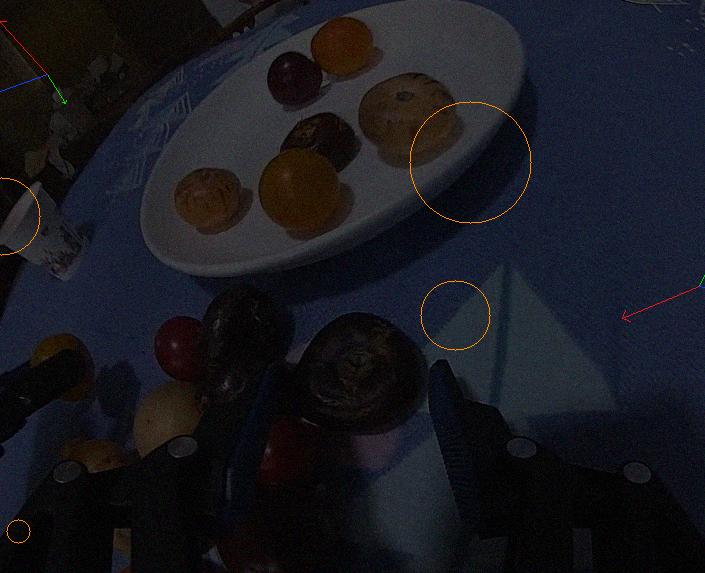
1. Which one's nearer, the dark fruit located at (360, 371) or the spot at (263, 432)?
spot at (263, 432)
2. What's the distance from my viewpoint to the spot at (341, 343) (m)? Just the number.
0.142
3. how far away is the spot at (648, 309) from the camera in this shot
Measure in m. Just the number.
0.118
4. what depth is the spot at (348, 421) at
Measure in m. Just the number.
0.131
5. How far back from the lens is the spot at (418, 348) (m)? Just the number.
0.151
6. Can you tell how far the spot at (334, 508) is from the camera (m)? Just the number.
0.132
